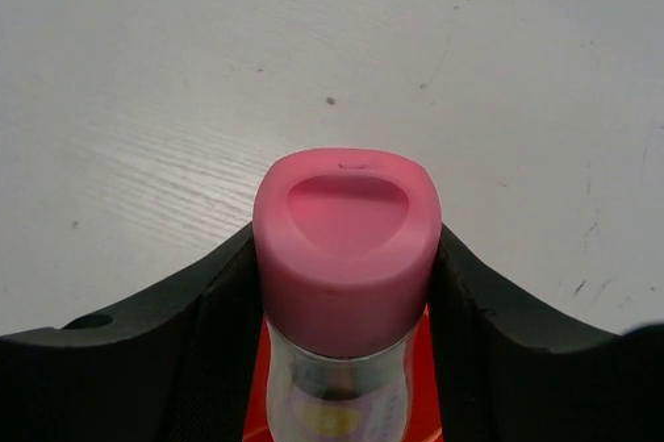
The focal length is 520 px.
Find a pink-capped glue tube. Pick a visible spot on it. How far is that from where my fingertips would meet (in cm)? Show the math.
Where the fingertips would meet: at (348, 230), depth ~ 14.9 cm
Pink-capped glue tube: at (347, 224), depth ~ 9.9 cm
Ahead = object depth - fingertip depth = 9.9 - 14.9 = -5.0 cm
Right of the fingertips ~ 0.2 cm
Down from the fingertips ~ -0.7 cm
Distance = sqrt(ahead**2 + right**2 + down**2) = sqrt((-5.0)**2 + 0.2**2 + (-0.7)**2) = 5.1 cm
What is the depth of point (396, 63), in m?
0.398
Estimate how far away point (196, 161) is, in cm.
34.9
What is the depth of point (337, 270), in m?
0.094
